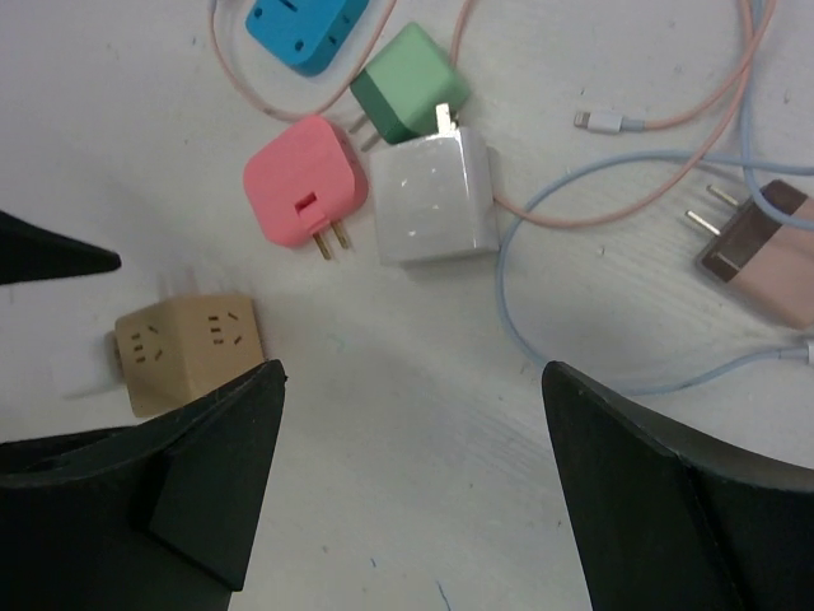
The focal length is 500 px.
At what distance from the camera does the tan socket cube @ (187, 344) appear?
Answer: Approximately 9.9 inches.
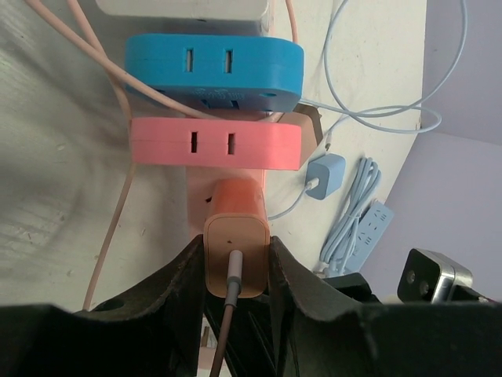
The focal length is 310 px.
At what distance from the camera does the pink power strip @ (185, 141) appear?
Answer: Approximately 4.2 inches.
